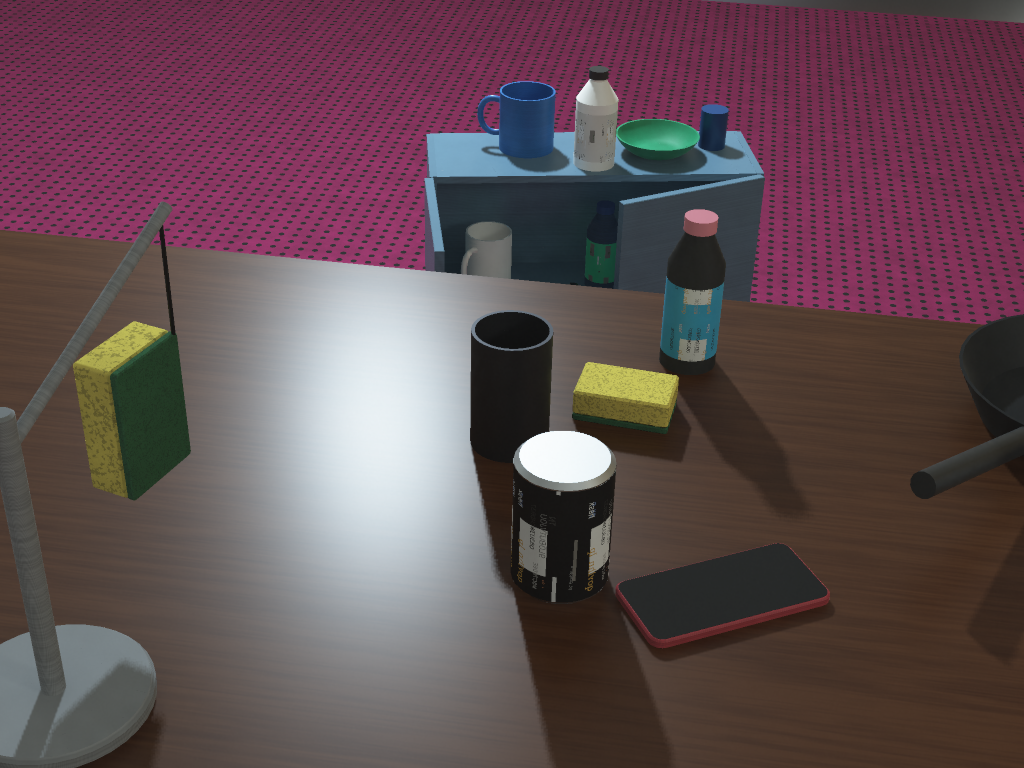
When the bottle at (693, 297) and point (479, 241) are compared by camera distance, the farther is point (479, 241).
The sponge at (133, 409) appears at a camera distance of 972 millimeters.
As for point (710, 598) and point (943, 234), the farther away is point (943, 234).
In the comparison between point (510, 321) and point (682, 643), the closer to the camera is point (682, 643).
